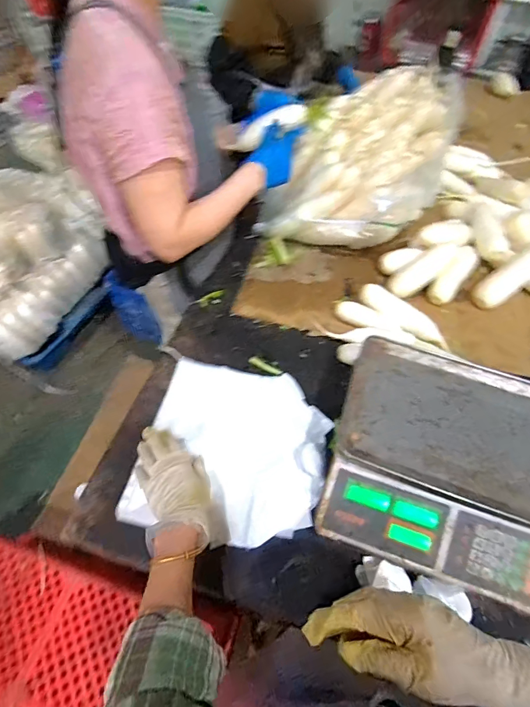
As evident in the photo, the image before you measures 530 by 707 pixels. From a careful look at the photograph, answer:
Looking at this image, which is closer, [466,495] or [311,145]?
[466,495]

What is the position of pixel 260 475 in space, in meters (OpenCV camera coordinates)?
(-0.008, 0.194, 0.586)

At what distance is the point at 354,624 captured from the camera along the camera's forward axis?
0.320m

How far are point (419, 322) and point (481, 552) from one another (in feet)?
1.385

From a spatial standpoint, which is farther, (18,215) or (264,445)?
(18,215)

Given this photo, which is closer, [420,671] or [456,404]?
[420,671]

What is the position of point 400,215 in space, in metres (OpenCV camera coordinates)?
(0.293, -0.296, 0.794)

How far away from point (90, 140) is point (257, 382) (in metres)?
0.477

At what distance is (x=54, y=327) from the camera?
1521mm

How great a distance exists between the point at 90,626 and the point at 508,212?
1208 millimetres

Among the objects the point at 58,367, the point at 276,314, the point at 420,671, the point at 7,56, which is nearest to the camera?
the point at 420,671

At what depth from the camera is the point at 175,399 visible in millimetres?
656

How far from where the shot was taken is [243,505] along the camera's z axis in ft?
1.833

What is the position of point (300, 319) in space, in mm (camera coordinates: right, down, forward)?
(79, -75, 811)

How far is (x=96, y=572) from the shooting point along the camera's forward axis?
68.6cm

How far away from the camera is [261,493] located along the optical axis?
1.867ft

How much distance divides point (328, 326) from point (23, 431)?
161.4cm

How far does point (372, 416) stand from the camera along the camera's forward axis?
0.563m

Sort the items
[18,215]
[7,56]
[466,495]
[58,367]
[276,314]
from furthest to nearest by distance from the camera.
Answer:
[7,56] > [58,367] > [18,215] > [276,314] > [466,495]

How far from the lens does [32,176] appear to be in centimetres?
164.7

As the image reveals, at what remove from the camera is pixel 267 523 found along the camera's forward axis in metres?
0.545

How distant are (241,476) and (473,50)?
1.859m

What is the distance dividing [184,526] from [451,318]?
2.276 feet
